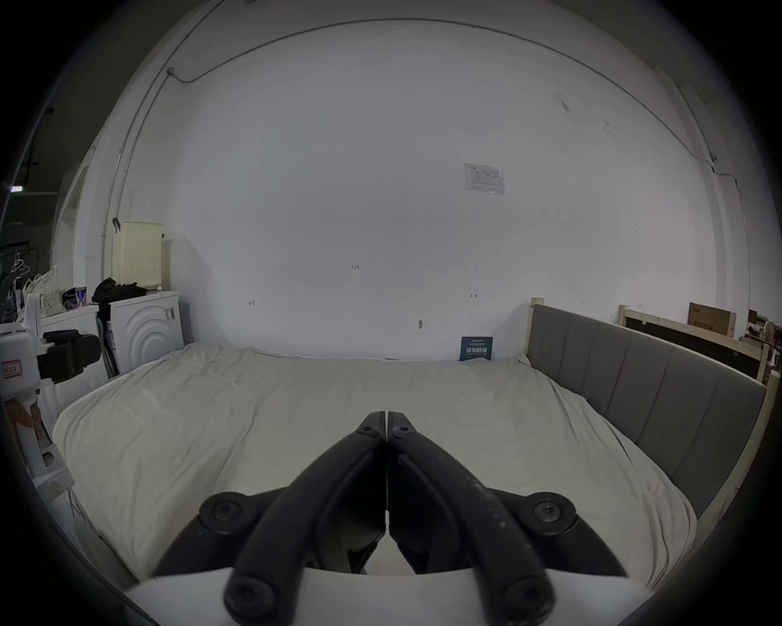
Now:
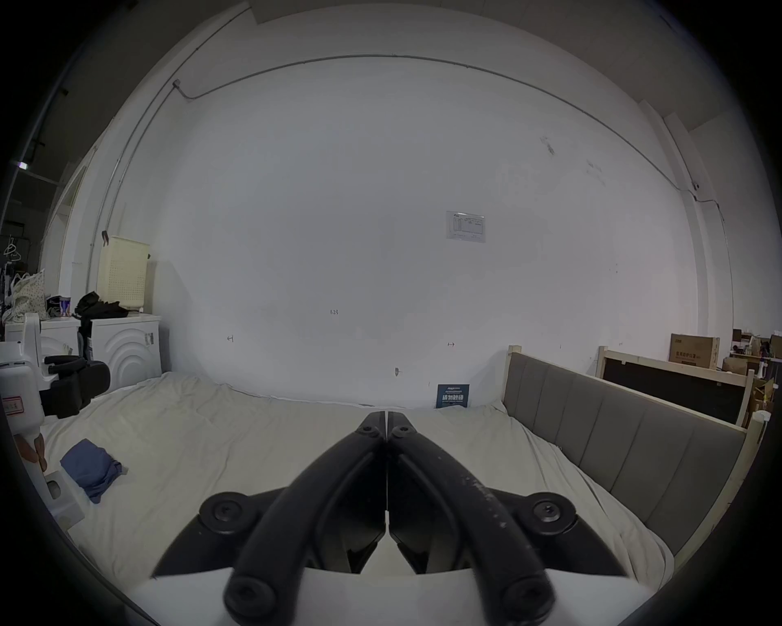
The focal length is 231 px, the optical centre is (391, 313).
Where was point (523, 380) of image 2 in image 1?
[546, 332]
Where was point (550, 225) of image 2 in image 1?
[569, 180]
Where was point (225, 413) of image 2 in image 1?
[250, 374]
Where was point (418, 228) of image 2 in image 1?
[436, 180]
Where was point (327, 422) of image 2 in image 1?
[352, 376]
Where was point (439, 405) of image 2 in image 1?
[463, 357]
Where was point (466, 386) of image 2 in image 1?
[489, 339]
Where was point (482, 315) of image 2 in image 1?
[503, 267]
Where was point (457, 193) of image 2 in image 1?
[473, 146]
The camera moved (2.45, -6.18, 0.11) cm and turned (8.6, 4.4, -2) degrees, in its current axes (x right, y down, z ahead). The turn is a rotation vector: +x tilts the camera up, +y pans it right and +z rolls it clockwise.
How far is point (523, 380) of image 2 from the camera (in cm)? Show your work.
In image 1: (546, 332)
Lens distortion: too large to triangulate
Depth ≈ 91.7 cm
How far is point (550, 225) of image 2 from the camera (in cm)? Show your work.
In image 1: (569, 180)
Lens distortion: too large to triangulate
Depth ≈ 118.6 cm
